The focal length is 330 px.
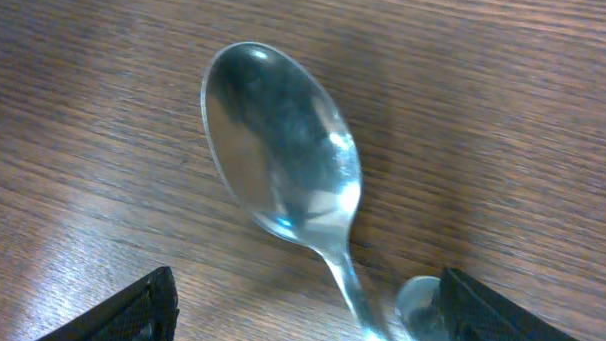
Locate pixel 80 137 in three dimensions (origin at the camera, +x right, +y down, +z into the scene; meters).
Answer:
(-0.081, -0.012, 0.118)

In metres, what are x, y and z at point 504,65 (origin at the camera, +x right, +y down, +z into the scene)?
(0.066, -0.034, 0.104)

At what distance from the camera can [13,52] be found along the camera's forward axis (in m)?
0.12

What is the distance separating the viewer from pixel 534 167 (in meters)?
0.10

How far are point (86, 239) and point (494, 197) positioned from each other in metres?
0.14

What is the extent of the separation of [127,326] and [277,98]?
2.83 inches

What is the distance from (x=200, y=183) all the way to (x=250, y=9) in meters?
0.06

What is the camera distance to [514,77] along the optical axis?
4.07 inches

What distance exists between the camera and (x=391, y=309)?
10.5 cm

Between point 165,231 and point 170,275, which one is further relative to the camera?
point 165,231

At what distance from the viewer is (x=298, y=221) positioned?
0.10m

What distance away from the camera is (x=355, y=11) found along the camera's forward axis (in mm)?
110

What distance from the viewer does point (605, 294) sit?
0.323 ft

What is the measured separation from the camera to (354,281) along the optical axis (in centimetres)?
10.6

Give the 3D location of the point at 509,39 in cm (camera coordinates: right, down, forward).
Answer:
(6.8, -4.3, 10.4)

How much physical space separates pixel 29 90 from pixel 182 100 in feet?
0.20

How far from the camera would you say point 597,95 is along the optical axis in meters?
0.10

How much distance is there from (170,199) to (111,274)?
0.112ft

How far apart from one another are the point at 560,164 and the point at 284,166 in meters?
0.09

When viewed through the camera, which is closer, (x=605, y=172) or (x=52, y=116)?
(x=605, y=172)
